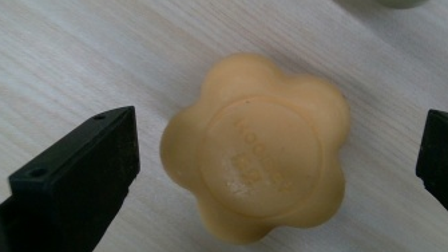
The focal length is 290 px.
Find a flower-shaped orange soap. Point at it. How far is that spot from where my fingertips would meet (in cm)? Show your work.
Where the fingertips would meet: pixel (271, 117), depth ~ 11.2 cm
Flower-shaped orange soap: pixel (252, 144), depth ~ 8.8 cm
Forward = object depth - fingertip depth = 8.8 - 11.2 = -2.4 cm
Right of the fingertips ~ -0.8 cm
Down from the fingertips ~ 0.6 cm
Distance = sqrt(forward**2 + right**2 + down**2) = sqrt((-2.4)**2 + (-0.8)**2 + 0.6**2) = 2.6 cm
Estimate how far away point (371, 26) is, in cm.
11.9
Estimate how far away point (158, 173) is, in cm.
12.7
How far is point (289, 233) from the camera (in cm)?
12.9
